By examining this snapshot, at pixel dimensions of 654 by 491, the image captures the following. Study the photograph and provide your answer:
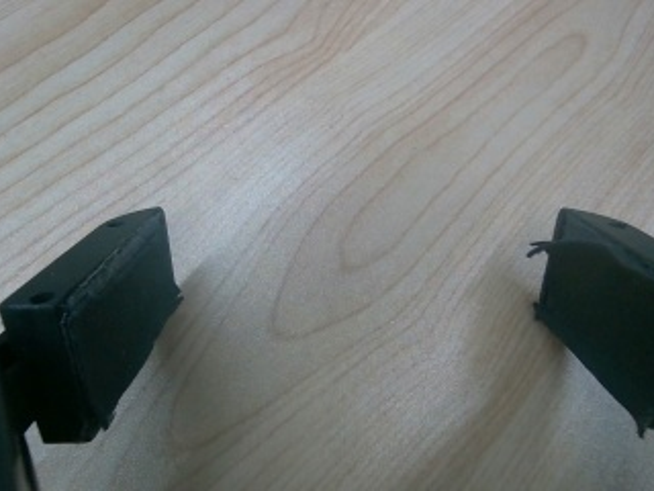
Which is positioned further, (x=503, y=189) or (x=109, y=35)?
(x=109, y=35)

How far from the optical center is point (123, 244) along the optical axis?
0.241ft

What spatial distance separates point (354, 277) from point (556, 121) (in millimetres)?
72

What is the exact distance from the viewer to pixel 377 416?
9.0cm

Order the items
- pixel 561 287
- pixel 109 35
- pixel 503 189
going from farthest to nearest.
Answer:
pixel 109 35, pixel 503 189, pixel 561 287

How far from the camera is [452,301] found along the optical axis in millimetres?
100

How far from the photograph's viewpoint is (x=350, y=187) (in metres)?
0.112

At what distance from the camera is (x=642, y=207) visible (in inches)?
4.34

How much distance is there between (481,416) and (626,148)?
0.082 m

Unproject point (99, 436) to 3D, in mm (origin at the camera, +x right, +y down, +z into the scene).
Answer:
(-46, 39, 89)

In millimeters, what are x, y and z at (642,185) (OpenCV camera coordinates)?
(81, -15, 113)

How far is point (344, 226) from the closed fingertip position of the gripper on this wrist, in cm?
1.0

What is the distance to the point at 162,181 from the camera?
112mm

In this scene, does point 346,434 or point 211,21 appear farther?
point 211,21

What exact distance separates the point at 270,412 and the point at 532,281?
0.215 feet

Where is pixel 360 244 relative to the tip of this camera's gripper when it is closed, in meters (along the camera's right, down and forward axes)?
(-0.002, -0.002, -0.006)

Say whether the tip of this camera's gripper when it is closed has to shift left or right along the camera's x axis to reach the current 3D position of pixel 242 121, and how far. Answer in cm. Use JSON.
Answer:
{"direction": "left", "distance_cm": 3.3}

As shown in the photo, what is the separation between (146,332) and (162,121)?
0.065 metres

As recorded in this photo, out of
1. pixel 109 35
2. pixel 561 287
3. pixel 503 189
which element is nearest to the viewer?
pixel 561 287

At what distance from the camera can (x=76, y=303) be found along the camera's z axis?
0.060 metres

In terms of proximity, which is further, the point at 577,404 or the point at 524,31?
the point at 524,31

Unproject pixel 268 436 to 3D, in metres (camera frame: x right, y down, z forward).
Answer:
(-0.012, 0.038, 0.089)

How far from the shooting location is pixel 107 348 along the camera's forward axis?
0.218 ft

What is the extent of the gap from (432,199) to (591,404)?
56 millimetres

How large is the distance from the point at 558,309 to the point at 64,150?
0.124m

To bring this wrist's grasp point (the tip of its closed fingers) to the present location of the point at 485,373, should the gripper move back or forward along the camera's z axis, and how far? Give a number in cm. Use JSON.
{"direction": "back", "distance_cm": 1.8}

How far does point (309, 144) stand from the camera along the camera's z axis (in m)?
0.117
